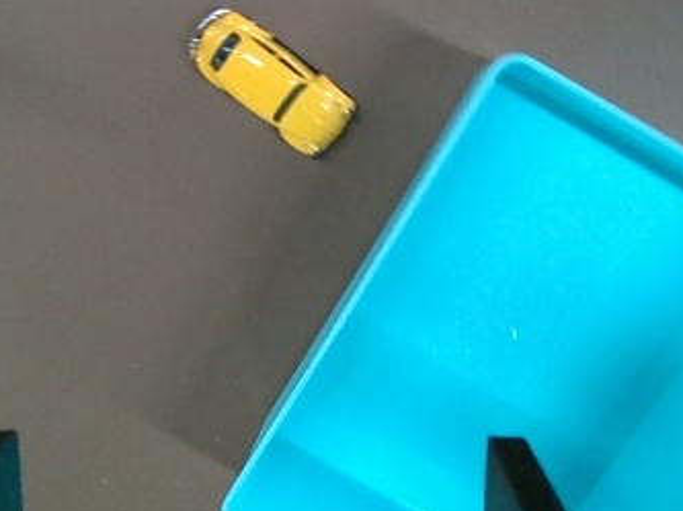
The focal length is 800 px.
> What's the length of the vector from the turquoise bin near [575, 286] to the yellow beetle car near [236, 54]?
~26.6 centimetres
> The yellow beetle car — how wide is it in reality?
~4.5 centimetres
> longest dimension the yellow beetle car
~11.2 centimetres
